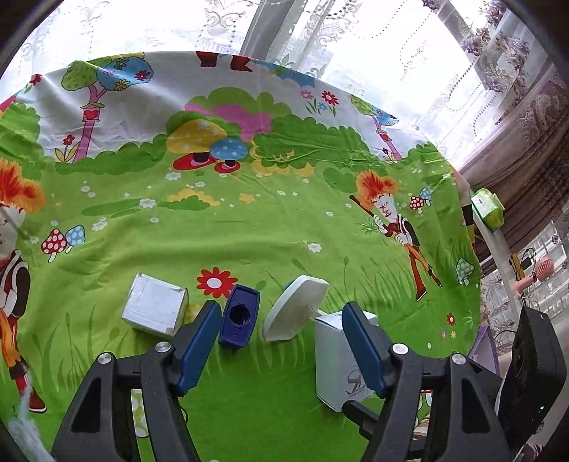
Tell me which of the white cube at pixel (155, 310) and pixel (288, 201) sits nearer to the lens.
white cube at pixel (155, 310)
Quick one: depth of pixel (371, 348) in centimetres?
7.5
What's the camera depth reading for the blue box at pixel (238, 320) in centimetres?
17.0
How long would a straight line from the blue box at pixel (238, 320) to the white cube at pixel (155, 310) be in centimetres?
6.8
Along the camera's depth axis, how much farther is pixel (359, 248) than pixel (179, 263) in centimetres?
10.3
